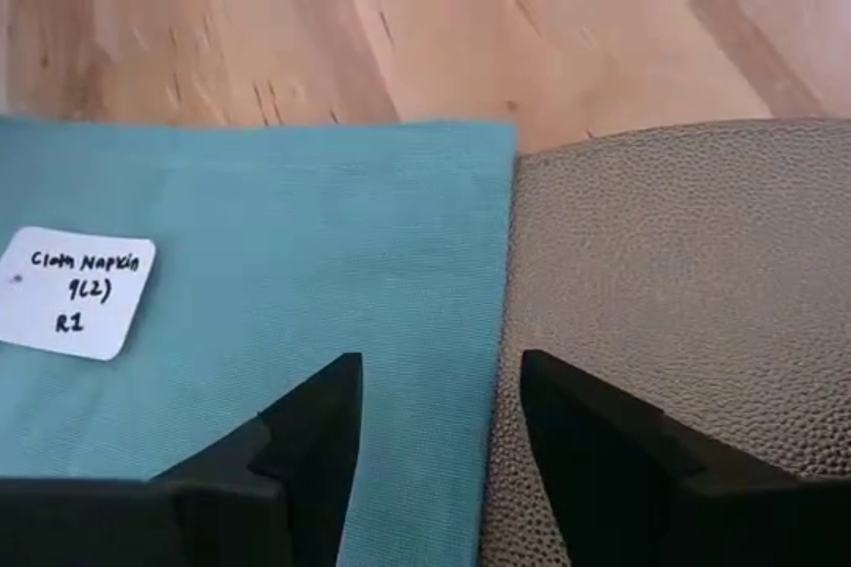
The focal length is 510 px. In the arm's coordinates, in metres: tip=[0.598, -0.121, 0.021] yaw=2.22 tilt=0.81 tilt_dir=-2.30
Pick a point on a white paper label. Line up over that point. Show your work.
White paper label: at (62, 295)
Going straight down, the gripper lands at: (451, 388)
Offset right in the image ≈ -0.112 m
Offset up in the image ≈ 0.032 m
Image right, in the arm's axes = (cos(yaw), sin(yaw)) = (cos(2.22), sin(2.22)) = (-0.605, 0.797)
Image up, in the arm's axes = (-sin(yaw), cos(yaw)) = (-0.797, -0.605)
Move = offset right * image right + offset up * image up = -0.112 * (-0.605, 0.797) + 0.032 * (-0.797, -0.605) = (0.042, -0.109) m
Target = tip + move = (0.598, -0.121) + (0.042, -0.109) = (0.640, -0.230) m
Length of the move = sqrt(0.042^2 + (-0.109)^2) = 0.117 m
Already lined up (within 0.02 m)? 0.117 >= 0.02, so no
